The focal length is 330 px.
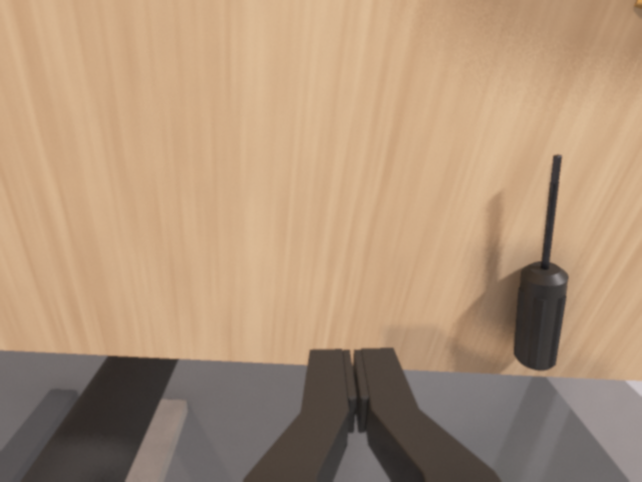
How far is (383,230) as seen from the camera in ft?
0.449

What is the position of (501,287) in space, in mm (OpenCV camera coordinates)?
(84, 22, 153)

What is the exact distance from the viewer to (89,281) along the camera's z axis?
0.141 meters

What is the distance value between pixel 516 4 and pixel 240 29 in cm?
8.7

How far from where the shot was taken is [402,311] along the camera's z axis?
15.7cm

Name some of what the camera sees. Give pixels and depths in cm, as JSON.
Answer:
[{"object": "screwdriver", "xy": [542, 295], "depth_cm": 13.6}]

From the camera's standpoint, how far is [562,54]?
11.0 centimetres

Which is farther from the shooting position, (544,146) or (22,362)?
(22,362)

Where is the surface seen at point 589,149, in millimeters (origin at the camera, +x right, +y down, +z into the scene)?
(102, -35, 125)

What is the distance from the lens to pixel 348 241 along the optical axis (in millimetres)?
138

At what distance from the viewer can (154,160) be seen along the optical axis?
12.0 cm

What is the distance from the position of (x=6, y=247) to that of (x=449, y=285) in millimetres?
187

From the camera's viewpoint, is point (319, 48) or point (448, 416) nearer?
point (319, 48)

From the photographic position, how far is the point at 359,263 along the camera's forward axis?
0.143 m

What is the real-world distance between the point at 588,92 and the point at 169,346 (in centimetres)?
20.2

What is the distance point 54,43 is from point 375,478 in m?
2.095

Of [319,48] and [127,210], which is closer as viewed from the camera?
[319,48]

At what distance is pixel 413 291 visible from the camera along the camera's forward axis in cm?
15.2
